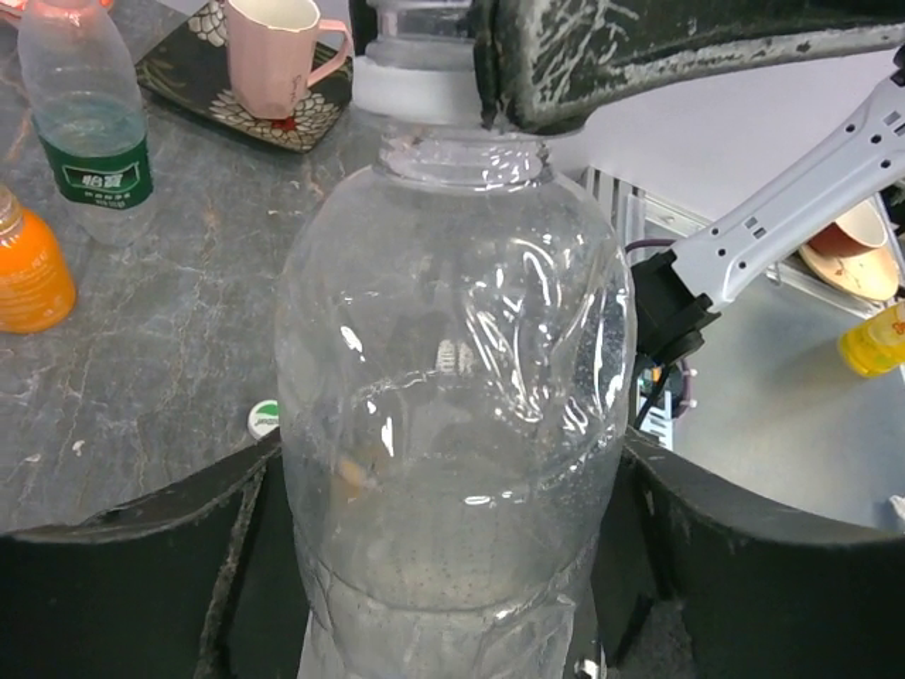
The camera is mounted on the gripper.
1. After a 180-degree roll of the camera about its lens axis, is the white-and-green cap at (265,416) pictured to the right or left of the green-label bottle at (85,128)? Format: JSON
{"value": "left"}
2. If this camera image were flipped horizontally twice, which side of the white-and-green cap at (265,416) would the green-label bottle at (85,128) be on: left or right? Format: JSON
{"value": "left"}
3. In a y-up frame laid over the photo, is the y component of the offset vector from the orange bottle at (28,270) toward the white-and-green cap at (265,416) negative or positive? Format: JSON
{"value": "negative"}
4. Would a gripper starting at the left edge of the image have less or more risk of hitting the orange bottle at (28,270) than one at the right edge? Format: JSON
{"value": "more"}
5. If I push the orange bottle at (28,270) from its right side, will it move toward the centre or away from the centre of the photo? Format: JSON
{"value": "away from the centre"}
